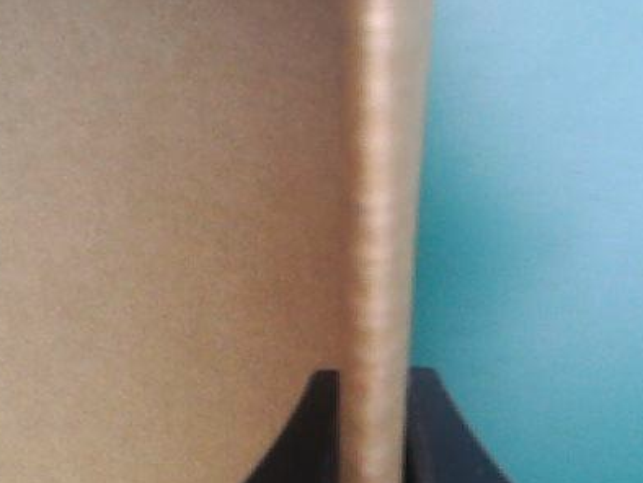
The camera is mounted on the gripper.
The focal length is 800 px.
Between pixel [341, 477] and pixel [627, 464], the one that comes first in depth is pixel [341, 477].
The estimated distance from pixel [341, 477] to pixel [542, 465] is 16.0 centimeters.
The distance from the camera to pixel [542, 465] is 22.8 centimeters.
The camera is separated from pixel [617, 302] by 21.8 centimeters.
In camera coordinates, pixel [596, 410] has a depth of 22.4 centimeters.
